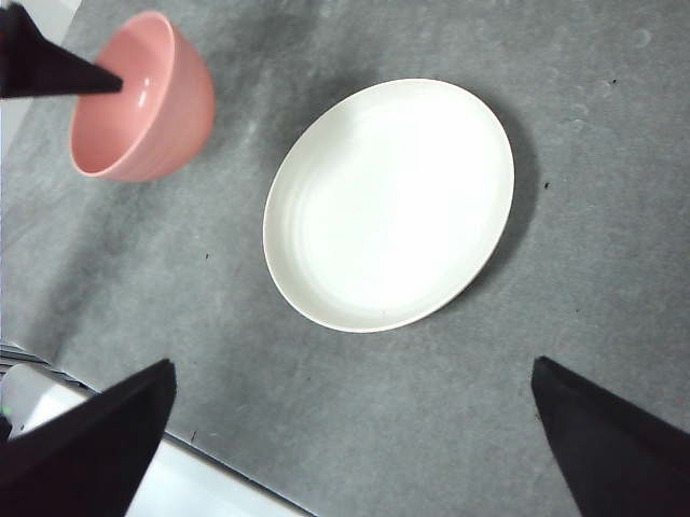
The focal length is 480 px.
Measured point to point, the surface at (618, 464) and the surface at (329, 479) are 27.5 cm apart.
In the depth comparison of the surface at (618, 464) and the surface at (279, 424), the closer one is the surface at (618, 464).
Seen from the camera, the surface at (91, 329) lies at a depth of 50.1 cm.
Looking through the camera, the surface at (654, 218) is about 28.7 cm away.
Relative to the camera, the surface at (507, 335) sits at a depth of 30.6 cm.
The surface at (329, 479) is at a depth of 33.0 cm.
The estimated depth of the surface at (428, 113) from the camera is 37.4 cm.
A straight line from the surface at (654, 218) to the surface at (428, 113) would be 17.2 cm long.
